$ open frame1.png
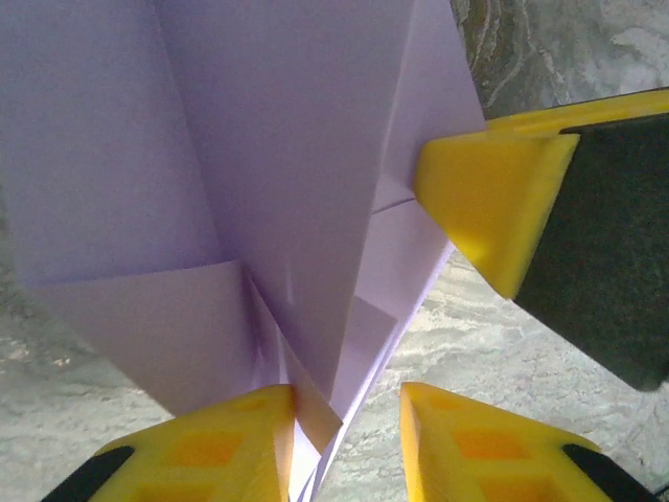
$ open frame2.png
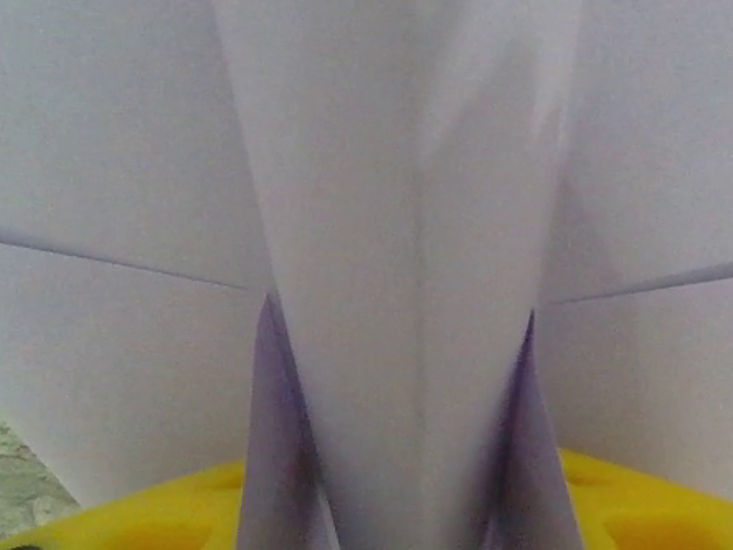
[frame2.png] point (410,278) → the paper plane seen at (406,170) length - 0.014 meters
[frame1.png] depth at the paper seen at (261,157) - 0.087 meters
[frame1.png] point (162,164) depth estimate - 0.089 meters
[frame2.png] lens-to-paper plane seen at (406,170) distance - 0.078 meters
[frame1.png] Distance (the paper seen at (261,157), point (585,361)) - 0.206 meters
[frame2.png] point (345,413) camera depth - 0.087 meters
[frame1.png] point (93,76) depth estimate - 0.080 meters
